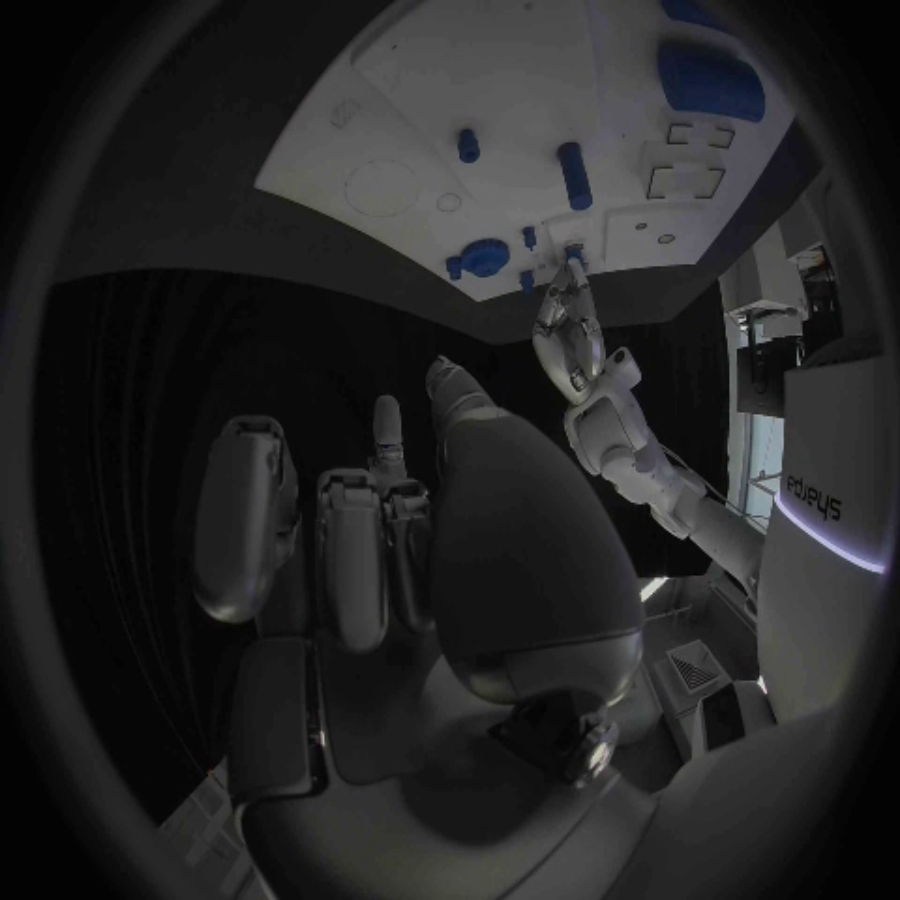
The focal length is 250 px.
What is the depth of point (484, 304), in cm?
47.2
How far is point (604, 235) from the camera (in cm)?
21.8
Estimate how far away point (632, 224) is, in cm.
18.3
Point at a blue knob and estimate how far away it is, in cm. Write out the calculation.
Location: (486, 257)
Edges: (470, 271), (501, 240)
Size in the image = sqrt((501 - 470)^2 + (271 - 240)^2) = 44 px
Physical size: about 4.8 cm
Distance = focal length * physical size / size in the image = 250 * 4.8 / 44 = 27.3 cm
